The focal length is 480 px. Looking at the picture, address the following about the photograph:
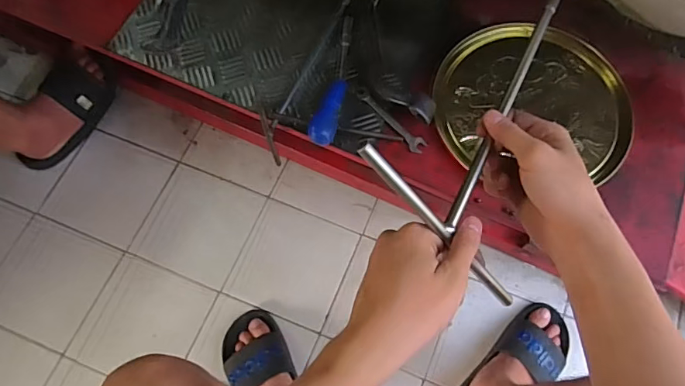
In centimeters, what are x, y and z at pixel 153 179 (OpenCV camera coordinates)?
(-37.6, -2.7, 98.1)

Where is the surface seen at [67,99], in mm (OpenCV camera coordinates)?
(-515, -175, 933)

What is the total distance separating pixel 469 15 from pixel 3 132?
2.649 ft

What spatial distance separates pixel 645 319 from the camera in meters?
0.295

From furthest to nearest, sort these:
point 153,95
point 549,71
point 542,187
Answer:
point 153,95
point 549,71
point 542,187

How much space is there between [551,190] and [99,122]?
941 millimetres

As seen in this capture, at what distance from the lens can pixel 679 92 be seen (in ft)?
2.069

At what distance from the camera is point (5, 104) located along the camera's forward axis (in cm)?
85.3

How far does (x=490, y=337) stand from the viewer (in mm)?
822

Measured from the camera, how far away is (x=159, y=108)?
100.4cm

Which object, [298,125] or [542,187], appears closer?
[542,187]

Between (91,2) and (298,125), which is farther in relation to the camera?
(91,2)

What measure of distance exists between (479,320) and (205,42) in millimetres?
633

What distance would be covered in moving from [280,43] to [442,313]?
50.1cm

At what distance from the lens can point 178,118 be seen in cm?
100.9

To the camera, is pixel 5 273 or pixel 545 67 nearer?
pixel 545 67

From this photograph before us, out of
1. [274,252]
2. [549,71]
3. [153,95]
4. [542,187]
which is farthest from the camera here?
[153,95]

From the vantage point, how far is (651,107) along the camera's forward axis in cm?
62.5

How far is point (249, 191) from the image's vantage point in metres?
0.958

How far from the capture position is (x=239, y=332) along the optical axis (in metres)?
0.842

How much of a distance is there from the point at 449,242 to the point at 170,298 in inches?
26.91

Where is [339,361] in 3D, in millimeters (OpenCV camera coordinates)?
(-2, 103, 292)

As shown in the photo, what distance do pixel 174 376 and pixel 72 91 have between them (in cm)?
77.6
